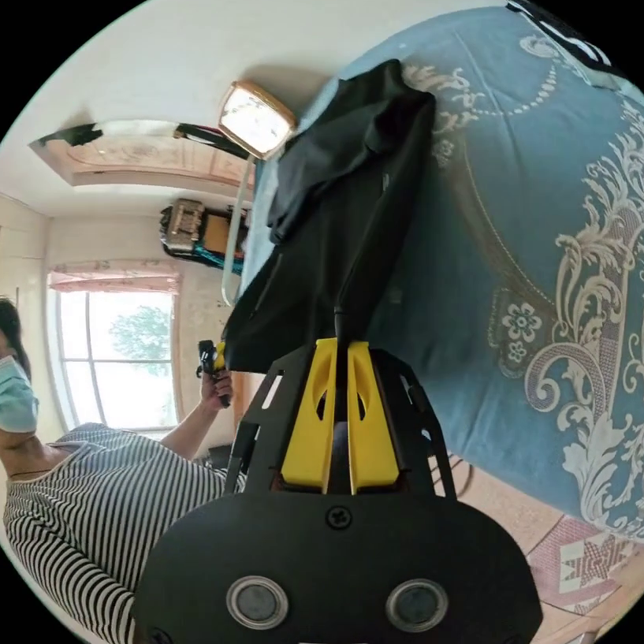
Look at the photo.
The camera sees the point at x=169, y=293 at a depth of 354.6 cm.
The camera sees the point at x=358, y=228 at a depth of 51.1 cm.
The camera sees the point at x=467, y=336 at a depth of 28.0 cm.
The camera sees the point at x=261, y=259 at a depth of 118.8 cm.
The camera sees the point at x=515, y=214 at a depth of 22.1 cm.
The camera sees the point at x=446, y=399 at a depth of 29.1 cm.
